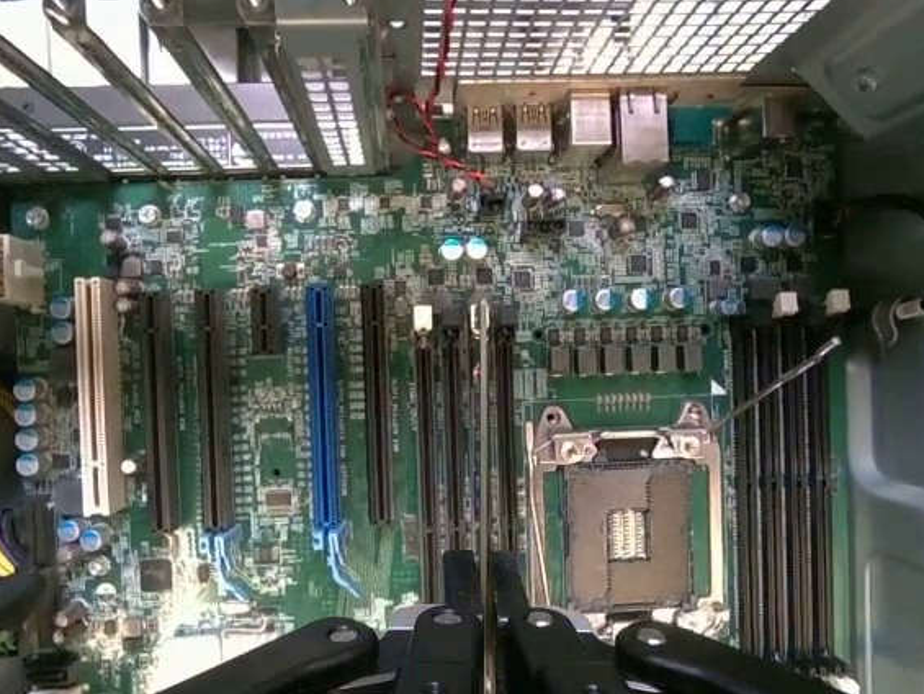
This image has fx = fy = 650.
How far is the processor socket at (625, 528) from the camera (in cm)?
25.4
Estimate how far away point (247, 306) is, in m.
0.24
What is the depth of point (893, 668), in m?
0.24
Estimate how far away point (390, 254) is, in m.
0.25
